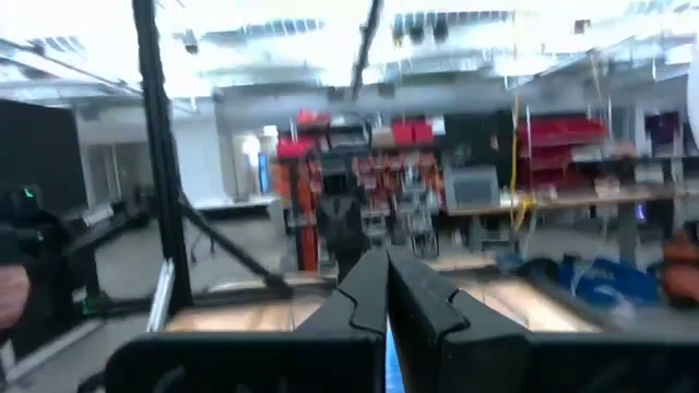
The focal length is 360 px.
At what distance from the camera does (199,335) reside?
0.035m

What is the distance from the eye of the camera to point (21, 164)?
84.34 inches

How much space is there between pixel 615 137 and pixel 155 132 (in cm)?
534.0

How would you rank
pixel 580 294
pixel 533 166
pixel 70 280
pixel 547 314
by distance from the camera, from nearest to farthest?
pixel 547 314
pixel 70 280
pixel 580 294
pixel 533 166

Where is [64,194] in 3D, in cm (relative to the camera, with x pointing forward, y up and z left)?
(242.4, 2.3, 199.7)

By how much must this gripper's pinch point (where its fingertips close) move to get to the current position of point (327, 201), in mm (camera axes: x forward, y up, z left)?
(482, 13, 52)

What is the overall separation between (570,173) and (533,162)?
44.3 cm

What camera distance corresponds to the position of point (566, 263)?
8.942 ft

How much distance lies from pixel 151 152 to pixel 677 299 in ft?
10.191

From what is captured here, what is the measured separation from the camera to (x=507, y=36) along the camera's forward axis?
435.8 cm

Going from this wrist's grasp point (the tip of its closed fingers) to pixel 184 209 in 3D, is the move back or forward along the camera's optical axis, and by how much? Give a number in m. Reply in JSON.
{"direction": "forward", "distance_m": 0.603}

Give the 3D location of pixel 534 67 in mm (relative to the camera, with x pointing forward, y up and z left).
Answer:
(4612, 1730, -2413)

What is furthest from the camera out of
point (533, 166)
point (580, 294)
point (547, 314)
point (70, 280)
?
point (533, 166)

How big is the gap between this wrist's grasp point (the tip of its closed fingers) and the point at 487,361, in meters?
0.066

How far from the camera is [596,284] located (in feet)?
7.930

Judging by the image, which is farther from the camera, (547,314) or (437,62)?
(437,62)

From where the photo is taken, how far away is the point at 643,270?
247.1 cm

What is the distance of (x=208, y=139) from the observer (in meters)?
4.736

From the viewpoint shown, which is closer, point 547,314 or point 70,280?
point 547,314

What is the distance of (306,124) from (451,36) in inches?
84.09

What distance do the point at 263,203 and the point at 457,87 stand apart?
3030mm

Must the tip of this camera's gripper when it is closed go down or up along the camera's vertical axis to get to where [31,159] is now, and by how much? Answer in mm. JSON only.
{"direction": "up", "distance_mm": 261}

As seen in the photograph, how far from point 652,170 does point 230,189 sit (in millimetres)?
4611

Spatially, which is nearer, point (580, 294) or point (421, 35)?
point (580, 294)

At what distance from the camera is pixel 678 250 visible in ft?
7.518

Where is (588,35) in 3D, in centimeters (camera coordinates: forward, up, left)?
(426.4, 199.3, -289.4)

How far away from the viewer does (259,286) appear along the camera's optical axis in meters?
0.794
